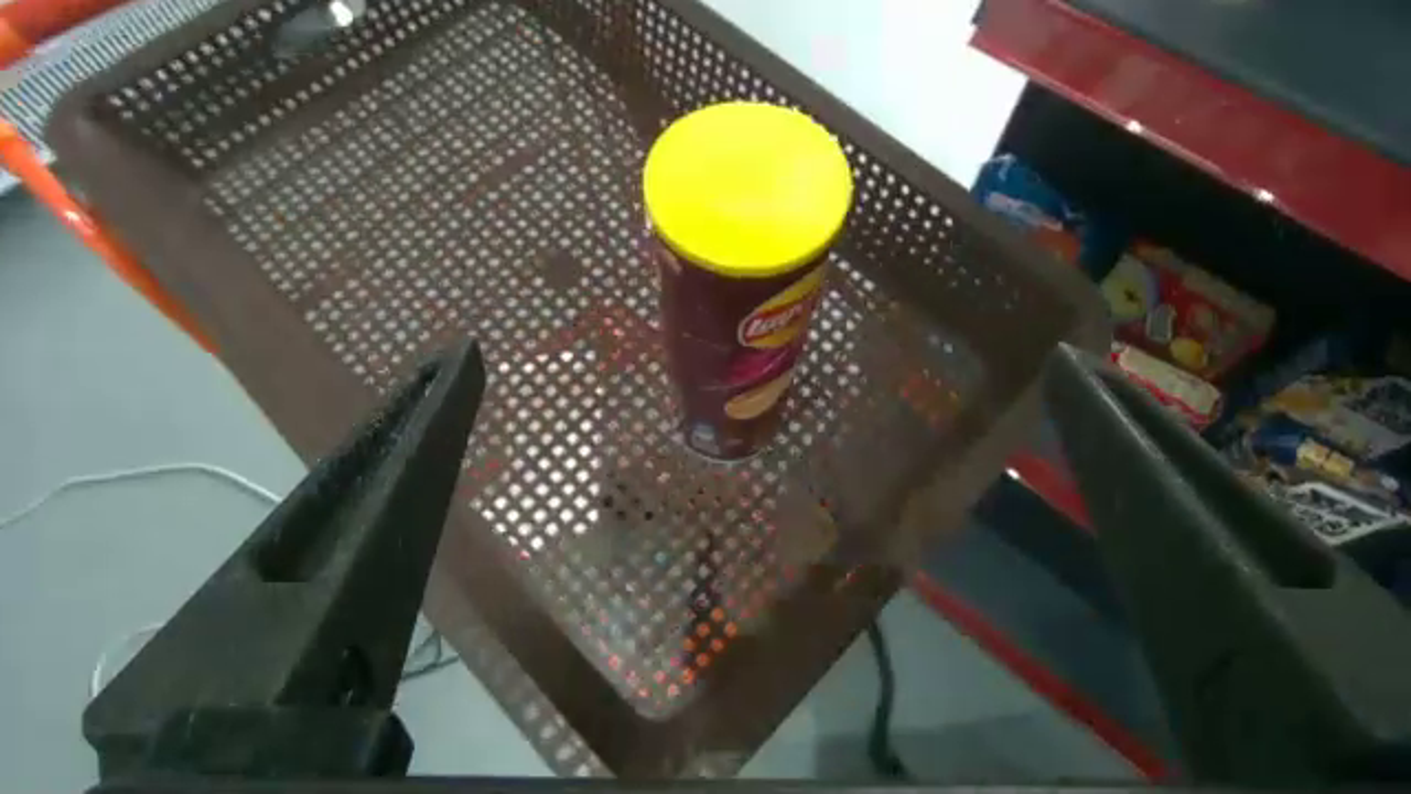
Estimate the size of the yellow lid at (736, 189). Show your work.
Real span ~ 7.2 cm
Endpoints: (644, 189), (852, 189)
Apparent span = 852 - 644 = 208 px
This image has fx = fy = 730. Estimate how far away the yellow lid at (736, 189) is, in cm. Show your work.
Depth = focal length * real span / apparent span = 730 * 7.2 / 208 = 25.3 cm
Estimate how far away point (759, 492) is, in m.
0.416
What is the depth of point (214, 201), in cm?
48.3
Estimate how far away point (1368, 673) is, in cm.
6.9
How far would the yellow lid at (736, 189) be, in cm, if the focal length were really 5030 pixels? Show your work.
Depth = focal length * real span / apparent span = 5030 * 7.2 / 208 = 174.1 cm
